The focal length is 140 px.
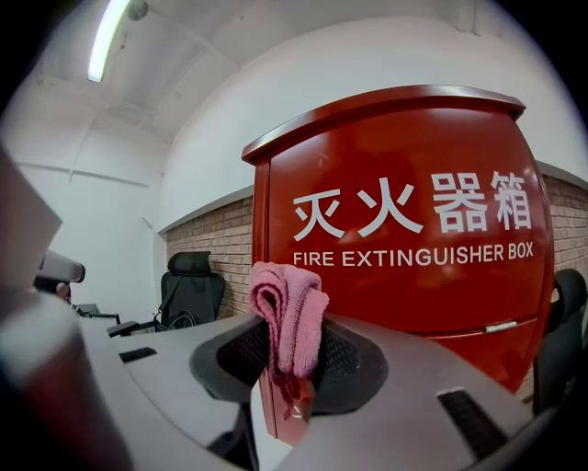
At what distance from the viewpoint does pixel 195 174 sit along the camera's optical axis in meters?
0.86

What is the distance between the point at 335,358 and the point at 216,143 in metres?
1.11

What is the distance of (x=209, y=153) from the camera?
78.0 cm

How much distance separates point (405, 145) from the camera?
0.258 ft

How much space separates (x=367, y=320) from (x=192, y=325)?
3.157 feet

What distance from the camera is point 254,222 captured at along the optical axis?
0.537ft

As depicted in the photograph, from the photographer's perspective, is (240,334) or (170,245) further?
(170,245)

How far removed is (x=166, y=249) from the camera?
5.400ft

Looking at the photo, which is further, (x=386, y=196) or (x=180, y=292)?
(x=180, y=292)

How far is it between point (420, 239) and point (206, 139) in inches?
51.76

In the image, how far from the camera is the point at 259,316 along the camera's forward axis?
85mm

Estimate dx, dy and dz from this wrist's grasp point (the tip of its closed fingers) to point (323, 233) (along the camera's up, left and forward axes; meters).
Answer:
(0.061, -0.034, 0.009)

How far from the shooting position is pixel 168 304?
70.5cm

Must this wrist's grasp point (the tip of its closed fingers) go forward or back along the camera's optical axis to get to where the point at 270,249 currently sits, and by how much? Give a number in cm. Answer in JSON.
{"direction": "forward", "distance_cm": 4.1}

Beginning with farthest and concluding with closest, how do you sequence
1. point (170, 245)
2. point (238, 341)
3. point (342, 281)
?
point (170, 245) > point (342, 281) > point (238, 341)

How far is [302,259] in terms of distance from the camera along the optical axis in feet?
0.41

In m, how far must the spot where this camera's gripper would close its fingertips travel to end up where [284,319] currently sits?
0.03

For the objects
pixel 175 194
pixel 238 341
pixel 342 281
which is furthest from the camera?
pixel 175 194

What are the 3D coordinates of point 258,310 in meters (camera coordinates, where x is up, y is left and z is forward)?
(-0.044, 0.021, 0.084)

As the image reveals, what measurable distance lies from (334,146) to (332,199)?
5.2 centimetres

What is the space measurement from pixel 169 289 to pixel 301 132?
3.764 ft

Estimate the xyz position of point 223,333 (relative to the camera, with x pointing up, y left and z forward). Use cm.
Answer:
(-4.9, 3.7, 6.3)

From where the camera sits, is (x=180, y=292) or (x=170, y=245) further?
(x=170, y=245)

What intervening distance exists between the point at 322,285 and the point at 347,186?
0.281 feet

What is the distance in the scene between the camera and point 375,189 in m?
0.09

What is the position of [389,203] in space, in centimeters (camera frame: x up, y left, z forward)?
(2.8, -7.1, 8.8)

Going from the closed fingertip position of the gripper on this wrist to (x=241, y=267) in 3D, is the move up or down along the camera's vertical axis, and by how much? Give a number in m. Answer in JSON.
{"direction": "down", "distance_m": 0.095}
